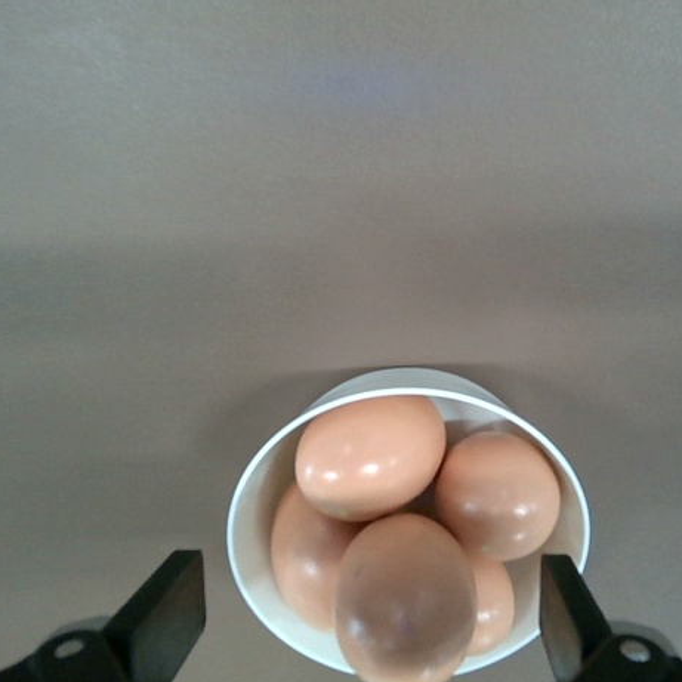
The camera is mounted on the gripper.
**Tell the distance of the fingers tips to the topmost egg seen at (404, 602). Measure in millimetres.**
~13 millimetres.

